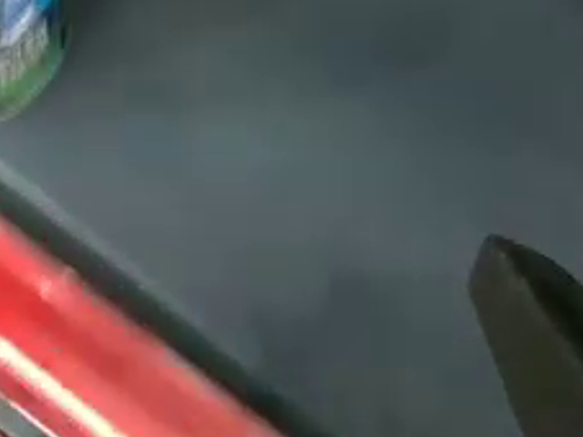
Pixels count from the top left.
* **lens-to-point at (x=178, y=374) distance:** 20cm.
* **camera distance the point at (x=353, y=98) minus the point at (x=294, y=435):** 3cm.
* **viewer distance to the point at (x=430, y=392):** 21cm.
